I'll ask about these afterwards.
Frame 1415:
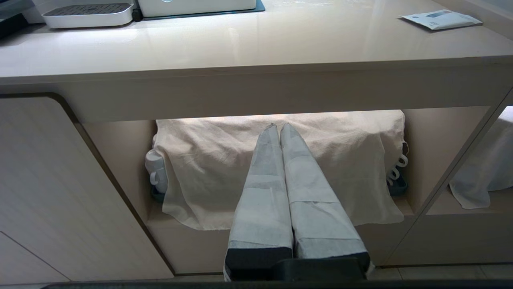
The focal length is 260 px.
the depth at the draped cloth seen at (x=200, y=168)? 76.8 cm.
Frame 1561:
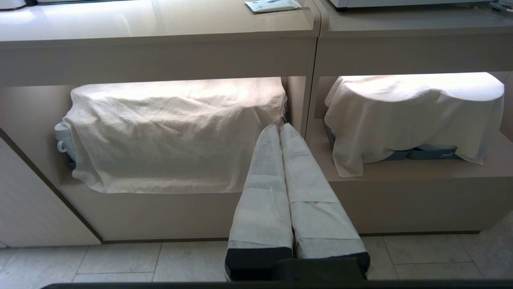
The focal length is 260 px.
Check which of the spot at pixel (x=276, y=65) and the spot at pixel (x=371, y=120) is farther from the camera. The spot at pixel (x=371, y=120).
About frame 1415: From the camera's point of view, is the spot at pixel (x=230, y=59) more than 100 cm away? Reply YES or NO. NO.
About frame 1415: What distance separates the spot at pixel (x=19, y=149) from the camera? 54.8 cm.
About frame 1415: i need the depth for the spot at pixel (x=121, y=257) 91.4 cm.
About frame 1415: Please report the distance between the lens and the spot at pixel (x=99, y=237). 81.7 cm.
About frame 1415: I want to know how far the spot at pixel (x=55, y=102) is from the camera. 46.8 cm.
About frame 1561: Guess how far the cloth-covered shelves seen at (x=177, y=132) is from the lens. 85.8 cm.
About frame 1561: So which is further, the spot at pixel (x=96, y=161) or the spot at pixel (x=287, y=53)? The spot at pixel (x=96, y=161).
